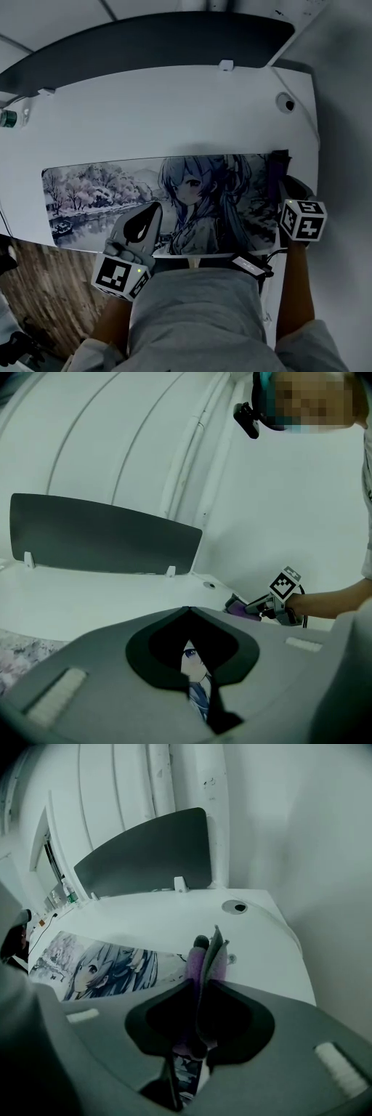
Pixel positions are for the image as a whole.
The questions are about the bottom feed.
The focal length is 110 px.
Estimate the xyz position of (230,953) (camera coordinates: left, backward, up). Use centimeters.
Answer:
(-7.3, -17.0, -4.0)

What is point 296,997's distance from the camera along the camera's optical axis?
89mm

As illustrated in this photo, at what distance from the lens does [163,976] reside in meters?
0.17

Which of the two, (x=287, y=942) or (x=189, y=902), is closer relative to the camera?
(x=287, y=942)

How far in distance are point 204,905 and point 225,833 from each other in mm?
228

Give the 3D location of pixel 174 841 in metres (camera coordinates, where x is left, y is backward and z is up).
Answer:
(0.044, -0.274, 0.260)

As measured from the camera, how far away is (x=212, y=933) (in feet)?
0.69

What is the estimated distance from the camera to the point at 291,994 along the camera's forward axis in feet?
0.31

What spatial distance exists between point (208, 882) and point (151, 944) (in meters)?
0.26

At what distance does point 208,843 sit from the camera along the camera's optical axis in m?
0.25

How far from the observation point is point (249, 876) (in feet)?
1.15

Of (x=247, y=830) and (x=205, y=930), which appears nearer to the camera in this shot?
(x=205, y=930)

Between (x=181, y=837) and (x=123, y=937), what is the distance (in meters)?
0.31

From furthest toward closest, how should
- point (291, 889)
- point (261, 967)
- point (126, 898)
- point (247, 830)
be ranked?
point (126, 898) → point (247, 830) → point (291, 889) → point (261, 967)

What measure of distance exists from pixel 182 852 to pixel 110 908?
36.7 centimetres

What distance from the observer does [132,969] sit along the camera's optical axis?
0.623ft

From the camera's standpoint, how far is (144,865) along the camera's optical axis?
1.182 feet
